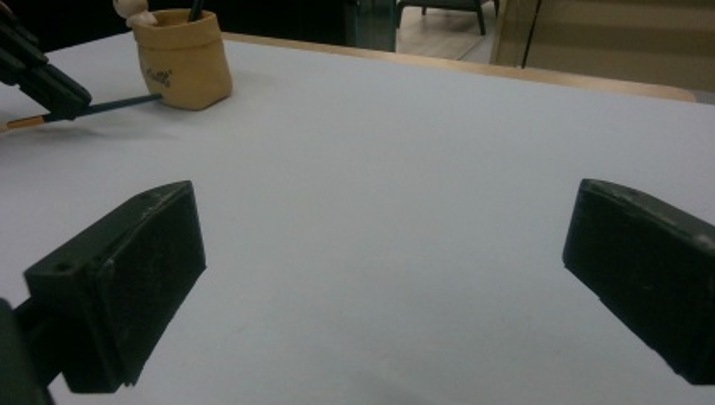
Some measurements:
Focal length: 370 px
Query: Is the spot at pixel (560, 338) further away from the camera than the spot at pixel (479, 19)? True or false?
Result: false
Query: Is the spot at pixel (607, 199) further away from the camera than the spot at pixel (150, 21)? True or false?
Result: false
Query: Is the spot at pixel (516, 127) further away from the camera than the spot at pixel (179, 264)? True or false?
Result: true
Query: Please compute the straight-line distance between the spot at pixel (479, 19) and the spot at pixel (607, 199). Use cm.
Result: 347.9 cm
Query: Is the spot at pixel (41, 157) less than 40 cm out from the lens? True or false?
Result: true
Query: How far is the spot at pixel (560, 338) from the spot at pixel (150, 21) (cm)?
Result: 39.1 cm
